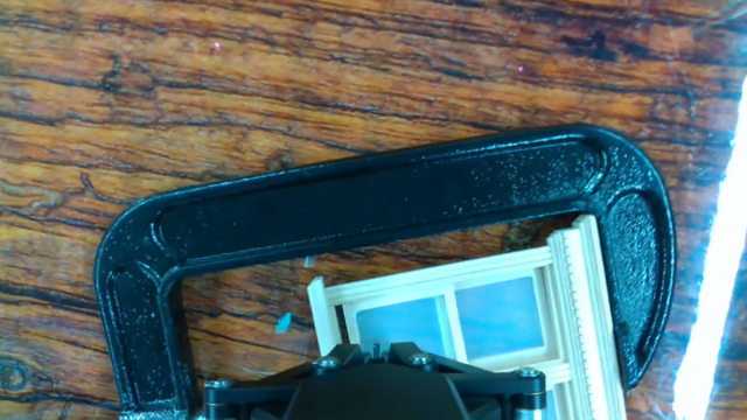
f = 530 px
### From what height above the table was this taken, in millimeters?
282 mm

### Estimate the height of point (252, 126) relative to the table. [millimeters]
0 mm

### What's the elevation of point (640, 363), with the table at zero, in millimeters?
18 mm

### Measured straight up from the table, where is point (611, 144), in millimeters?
15 mm

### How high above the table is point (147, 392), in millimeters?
15 mm

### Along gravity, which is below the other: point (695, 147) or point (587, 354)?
point (695, 147)

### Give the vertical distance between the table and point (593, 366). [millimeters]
21 mm

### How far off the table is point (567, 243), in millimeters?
20 mm

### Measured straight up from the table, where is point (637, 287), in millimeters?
16 mm

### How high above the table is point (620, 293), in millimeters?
18 mm

